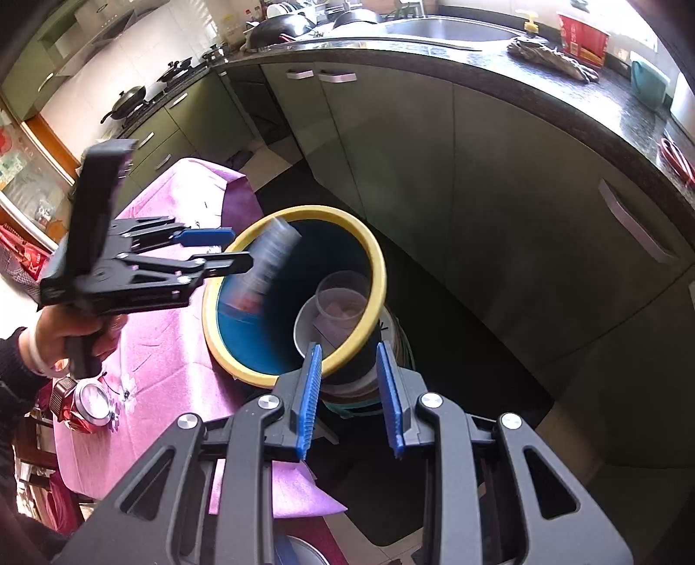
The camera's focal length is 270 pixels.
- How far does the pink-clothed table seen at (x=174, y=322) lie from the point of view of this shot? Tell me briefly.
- 26.1 centimetres or so.
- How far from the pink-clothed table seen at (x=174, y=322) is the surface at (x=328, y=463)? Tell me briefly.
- Estimated: 74.7 centimetres.
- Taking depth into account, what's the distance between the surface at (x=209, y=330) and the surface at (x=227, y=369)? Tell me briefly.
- Straight line: 5.3 centimetres.
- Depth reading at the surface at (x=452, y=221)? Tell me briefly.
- Roughly 56.8 centimetres.
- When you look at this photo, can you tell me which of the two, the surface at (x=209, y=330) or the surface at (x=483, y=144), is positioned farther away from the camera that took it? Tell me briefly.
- The surface at (x=483, y=144) is further away.
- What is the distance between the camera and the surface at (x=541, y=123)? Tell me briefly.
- Estimated at 21.9 centimetres.
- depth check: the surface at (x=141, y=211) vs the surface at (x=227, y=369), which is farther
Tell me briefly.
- It would be the surface at (x=141, y=211).
